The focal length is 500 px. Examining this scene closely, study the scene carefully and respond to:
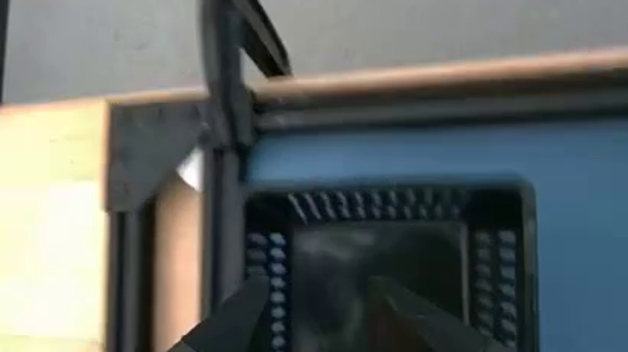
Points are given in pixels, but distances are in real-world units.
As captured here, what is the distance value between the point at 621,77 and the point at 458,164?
7.6cm

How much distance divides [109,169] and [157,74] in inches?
41.68

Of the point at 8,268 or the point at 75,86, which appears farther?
the point at 75,86

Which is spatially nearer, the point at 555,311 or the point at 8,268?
the point at 555,311

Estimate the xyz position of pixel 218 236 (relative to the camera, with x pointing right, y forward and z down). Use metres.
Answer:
(-0.048, 0.242, 0.030)

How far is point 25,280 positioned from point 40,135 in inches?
3.39

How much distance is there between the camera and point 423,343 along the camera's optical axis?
71 mm

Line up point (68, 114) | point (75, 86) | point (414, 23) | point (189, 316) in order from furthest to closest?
point (75, 86)
point (414, 23)
point (68, 114)
point (189, 316)

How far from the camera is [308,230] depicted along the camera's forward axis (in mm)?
250

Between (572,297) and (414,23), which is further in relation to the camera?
(414,23)

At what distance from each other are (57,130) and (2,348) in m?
0.13

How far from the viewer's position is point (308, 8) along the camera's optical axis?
1.15m

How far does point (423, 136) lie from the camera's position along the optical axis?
0.821ft

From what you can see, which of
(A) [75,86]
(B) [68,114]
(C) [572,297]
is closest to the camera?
(C) [572,297]

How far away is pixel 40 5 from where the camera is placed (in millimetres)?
1360

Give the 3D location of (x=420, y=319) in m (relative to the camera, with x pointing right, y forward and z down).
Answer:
(0.017, 0.079, 0.023)

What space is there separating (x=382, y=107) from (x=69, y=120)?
178mm

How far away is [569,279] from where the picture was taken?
0.22m

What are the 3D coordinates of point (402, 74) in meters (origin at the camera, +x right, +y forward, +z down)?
(0.042, 0.251, -0.050)

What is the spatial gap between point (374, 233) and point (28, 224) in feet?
0.65

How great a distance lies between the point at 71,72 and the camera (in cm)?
130.4

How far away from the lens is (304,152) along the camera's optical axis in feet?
0.85

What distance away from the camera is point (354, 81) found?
0.26m
